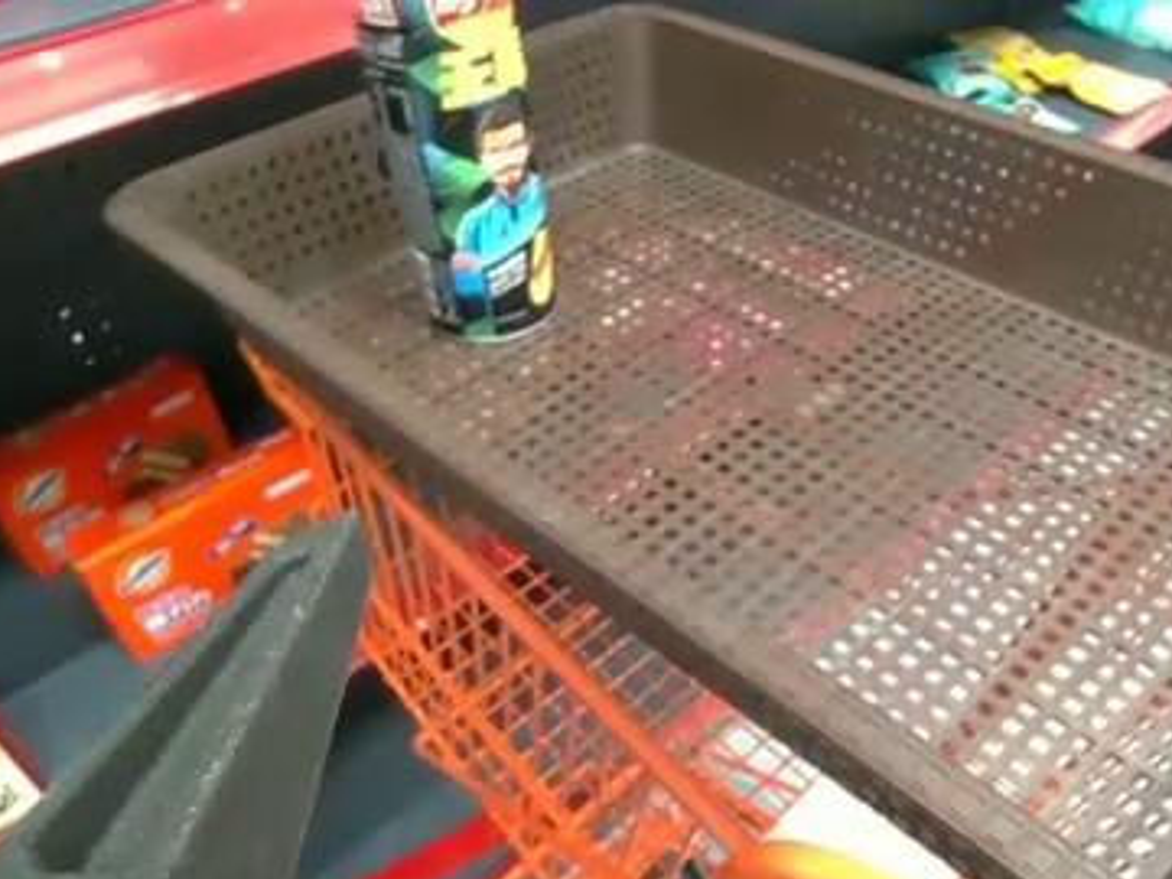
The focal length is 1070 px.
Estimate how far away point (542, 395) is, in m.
0.48
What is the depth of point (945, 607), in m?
0.41
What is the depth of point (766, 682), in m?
0.31
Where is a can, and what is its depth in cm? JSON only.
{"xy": [444, 60], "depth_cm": 40.3}
